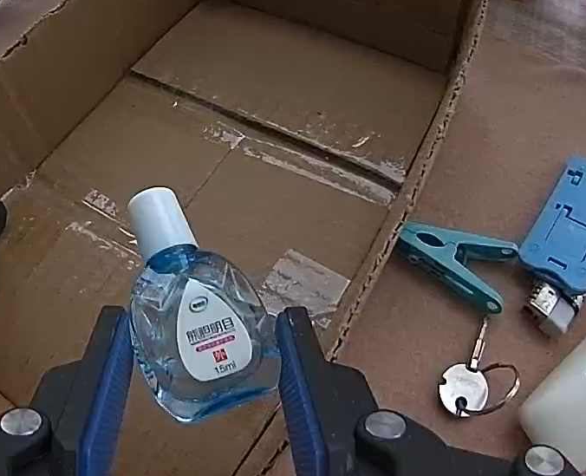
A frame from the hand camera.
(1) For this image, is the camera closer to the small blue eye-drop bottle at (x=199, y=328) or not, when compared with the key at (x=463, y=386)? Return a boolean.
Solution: true
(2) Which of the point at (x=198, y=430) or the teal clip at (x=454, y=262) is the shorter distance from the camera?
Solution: point at (x=198, y=430)
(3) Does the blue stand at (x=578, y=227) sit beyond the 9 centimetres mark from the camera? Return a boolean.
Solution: true
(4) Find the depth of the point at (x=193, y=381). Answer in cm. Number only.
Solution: 10.7
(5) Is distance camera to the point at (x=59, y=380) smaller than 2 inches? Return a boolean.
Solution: false
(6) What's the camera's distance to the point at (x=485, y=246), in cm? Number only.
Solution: 21.3
